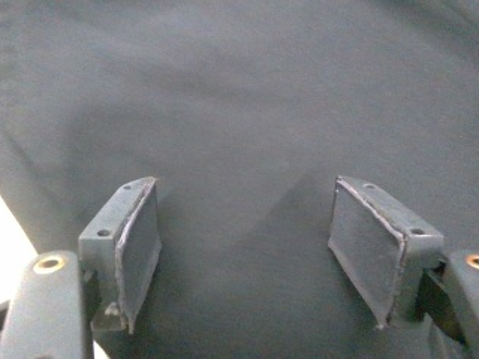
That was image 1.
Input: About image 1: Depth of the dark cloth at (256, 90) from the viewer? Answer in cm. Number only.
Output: 13.9
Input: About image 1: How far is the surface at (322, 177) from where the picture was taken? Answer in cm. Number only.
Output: 12.3
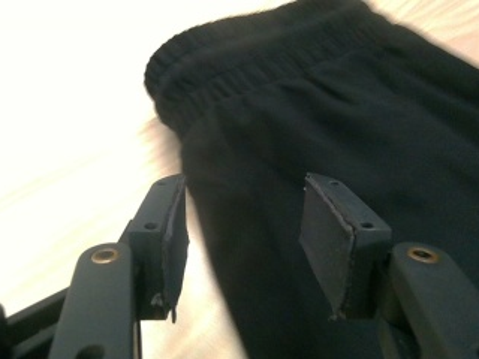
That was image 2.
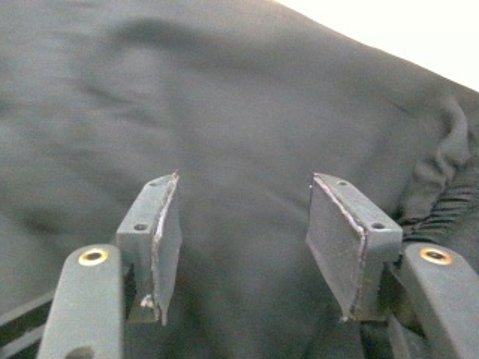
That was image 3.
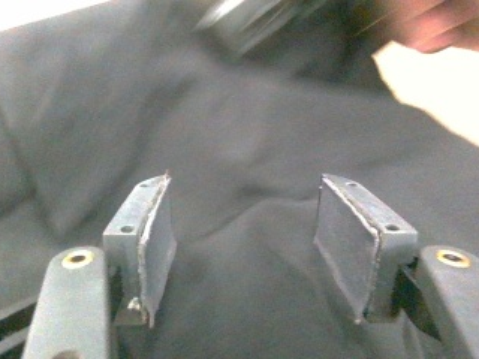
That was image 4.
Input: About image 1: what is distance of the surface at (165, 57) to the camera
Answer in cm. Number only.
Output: 14.1
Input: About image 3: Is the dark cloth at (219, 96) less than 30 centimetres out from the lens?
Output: Yes.
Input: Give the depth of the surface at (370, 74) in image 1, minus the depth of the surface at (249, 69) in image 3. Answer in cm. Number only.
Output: -7.1
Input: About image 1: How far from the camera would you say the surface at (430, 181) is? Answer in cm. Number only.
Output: 12.3
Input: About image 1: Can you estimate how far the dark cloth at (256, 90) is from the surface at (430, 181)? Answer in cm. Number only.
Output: 7.5
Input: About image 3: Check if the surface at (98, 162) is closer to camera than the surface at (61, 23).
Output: Yes.
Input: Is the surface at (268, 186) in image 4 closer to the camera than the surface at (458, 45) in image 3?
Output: Yes.
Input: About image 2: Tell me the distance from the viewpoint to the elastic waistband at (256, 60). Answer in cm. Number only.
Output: 23.2
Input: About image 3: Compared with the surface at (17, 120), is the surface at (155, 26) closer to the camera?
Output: No.
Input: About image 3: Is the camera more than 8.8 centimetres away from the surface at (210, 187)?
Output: Yes.
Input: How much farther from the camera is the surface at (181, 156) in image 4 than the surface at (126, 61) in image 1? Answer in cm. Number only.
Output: 2.5
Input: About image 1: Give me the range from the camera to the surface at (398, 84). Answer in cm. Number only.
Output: 15.0
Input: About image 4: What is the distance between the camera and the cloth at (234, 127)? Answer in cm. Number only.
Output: 17.9
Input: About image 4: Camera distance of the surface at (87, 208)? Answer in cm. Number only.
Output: 14.0
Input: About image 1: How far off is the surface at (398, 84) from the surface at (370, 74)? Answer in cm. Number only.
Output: 1.3
